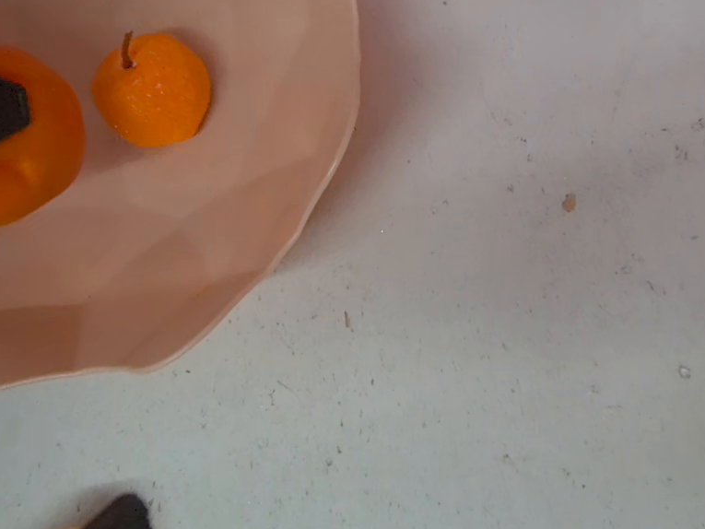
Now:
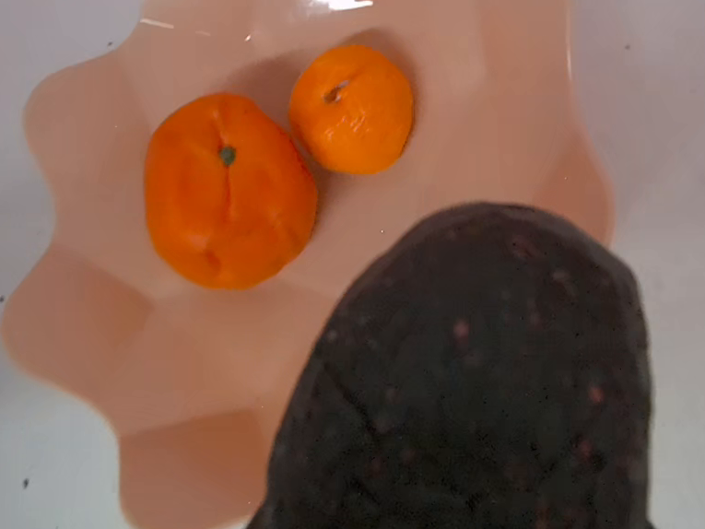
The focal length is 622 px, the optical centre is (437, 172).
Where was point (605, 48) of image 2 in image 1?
[427, 4]
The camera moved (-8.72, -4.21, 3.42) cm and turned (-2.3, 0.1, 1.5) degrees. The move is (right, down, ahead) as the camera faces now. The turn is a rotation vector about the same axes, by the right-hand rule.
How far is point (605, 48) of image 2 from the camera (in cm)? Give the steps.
In image 1: (427, 4)
Lens distortion: small, but non-square pixels can throw off triangulation
Depth by eye ≈ 29.0 cm
